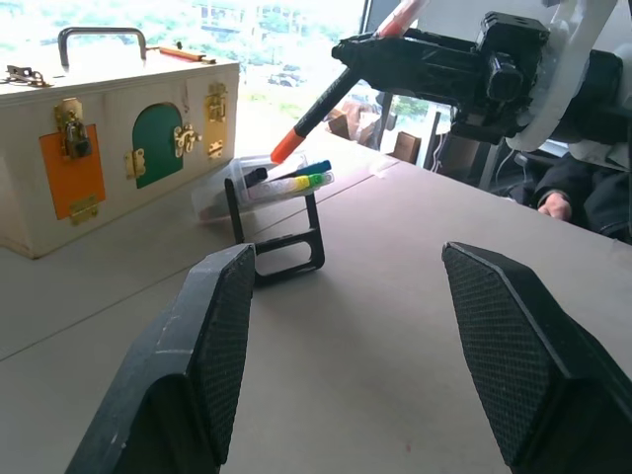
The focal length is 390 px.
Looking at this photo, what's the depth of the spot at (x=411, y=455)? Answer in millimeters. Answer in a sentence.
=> Seen from the camera, the spot at (x=411, y=455) lies at a depth of 218 millimeters.
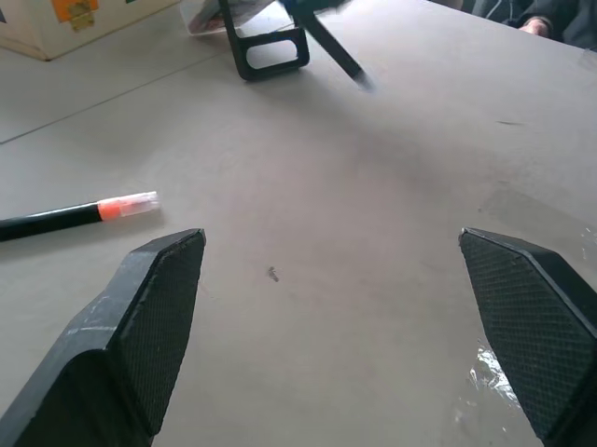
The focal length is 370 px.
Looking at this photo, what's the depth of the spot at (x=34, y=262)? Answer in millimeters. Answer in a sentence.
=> Seen from the camera, the spot at (x=34, y=262) lies at a depth of 177 millimeters.
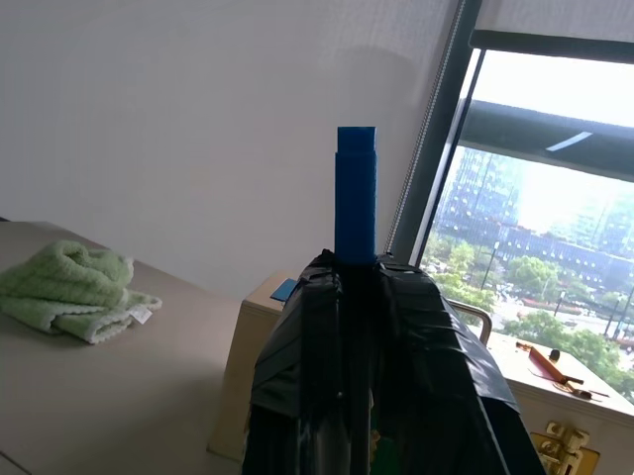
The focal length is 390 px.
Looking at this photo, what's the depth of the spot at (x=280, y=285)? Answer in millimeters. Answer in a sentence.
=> Seen from the camera, the spot at (x=280, y=285) lies at a depth of 334 millimeters.
